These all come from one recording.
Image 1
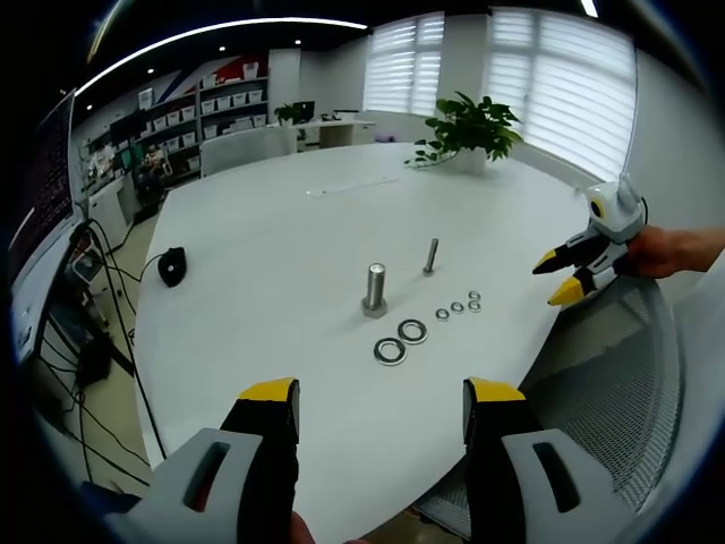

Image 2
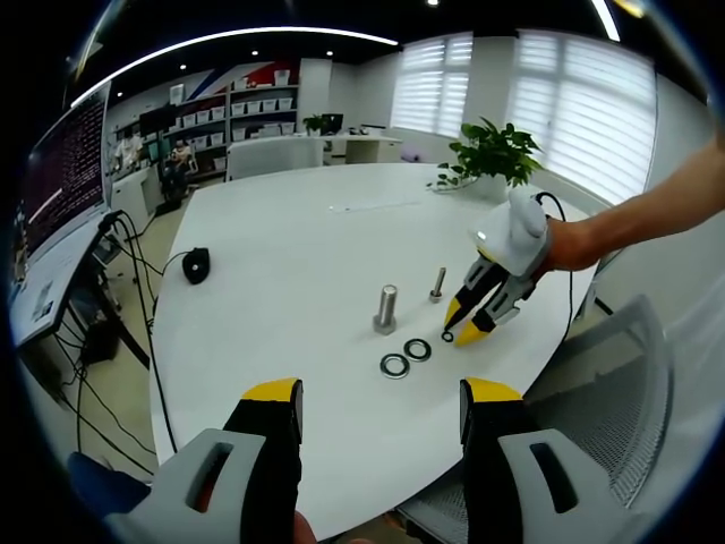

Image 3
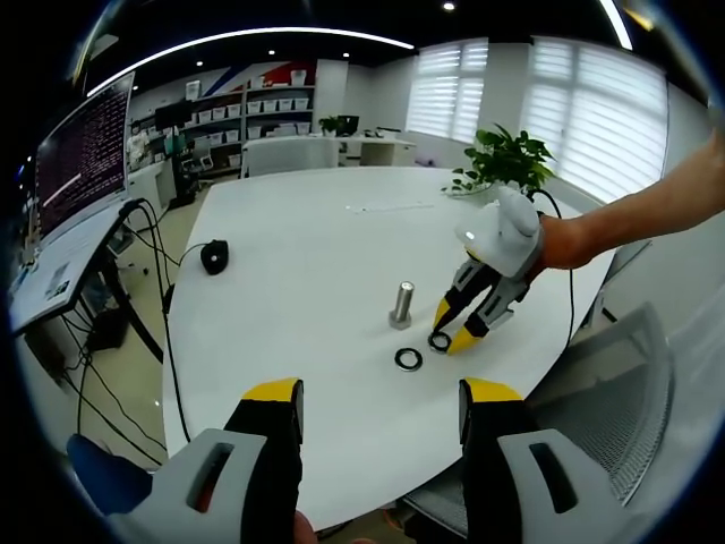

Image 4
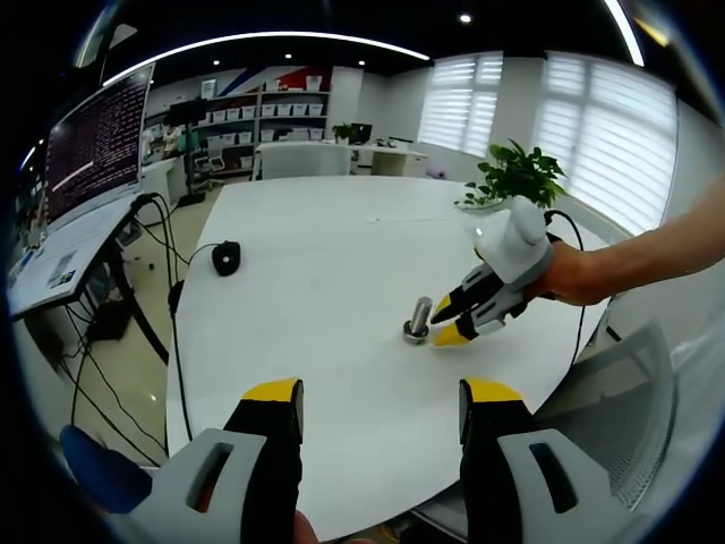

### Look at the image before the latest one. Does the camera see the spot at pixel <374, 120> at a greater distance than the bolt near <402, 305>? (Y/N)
Y

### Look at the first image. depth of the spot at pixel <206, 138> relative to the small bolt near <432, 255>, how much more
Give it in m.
2.412

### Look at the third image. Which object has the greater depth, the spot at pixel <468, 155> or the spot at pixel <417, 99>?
spot at pixel <417, 99>

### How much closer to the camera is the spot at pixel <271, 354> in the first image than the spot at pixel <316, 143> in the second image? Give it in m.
0.761

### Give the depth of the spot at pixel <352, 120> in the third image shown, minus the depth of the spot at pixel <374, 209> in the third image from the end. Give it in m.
2.199

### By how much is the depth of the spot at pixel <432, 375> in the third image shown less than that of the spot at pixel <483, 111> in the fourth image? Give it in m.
2.219

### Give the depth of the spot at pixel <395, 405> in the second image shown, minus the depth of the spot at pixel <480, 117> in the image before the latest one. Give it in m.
-2.148

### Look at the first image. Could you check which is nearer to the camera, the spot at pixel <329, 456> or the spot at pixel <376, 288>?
spot at pixel <329, 456>

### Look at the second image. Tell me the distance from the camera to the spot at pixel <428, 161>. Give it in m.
3.159

